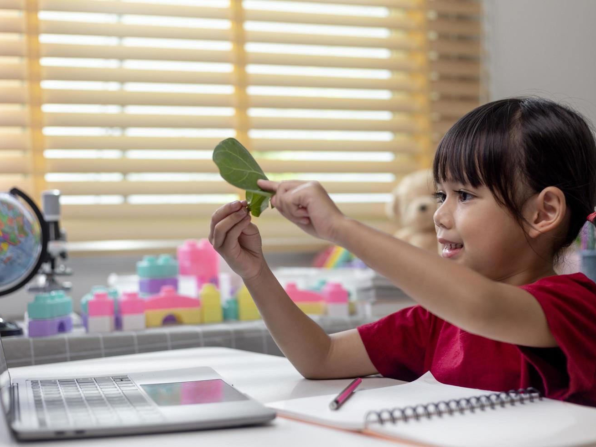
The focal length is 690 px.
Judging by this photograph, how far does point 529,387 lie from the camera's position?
718mm

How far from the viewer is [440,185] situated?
0.88m

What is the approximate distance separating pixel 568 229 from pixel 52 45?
1453mm

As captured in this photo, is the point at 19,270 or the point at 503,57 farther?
the point at 503,57

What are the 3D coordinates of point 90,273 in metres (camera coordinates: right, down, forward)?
(-0.56, 0.13, 1.86)

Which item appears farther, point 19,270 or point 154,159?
point 154,159

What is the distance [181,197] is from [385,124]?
0.67 metres

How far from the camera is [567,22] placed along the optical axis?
232 cm

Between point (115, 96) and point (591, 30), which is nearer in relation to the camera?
point (115, 96)

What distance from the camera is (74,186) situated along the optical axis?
72.0 inches

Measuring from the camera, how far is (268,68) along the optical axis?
6.85 ft

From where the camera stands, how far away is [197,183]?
1942 millimetres

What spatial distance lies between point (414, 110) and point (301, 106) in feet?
1.26

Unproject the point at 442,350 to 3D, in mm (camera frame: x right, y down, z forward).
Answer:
(184, 161, 876)

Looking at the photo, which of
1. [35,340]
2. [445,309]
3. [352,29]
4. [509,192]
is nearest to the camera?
[445,309]

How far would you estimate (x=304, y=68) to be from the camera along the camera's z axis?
213cm

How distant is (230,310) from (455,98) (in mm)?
1166

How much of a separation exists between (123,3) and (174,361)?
124 centimetres

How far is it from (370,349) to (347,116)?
1387 millimetres

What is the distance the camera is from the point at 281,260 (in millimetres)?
2070

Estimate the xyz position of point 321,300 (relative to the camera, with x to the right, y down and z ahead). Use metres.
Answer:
(0.05, 0.17, 1.49)

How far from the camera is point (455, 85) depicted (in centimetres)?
220

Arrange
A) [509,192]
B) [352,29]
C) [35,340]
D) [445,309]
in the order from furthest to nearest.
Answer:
[352,29] > [35,340] > [509,192] > [445,309]
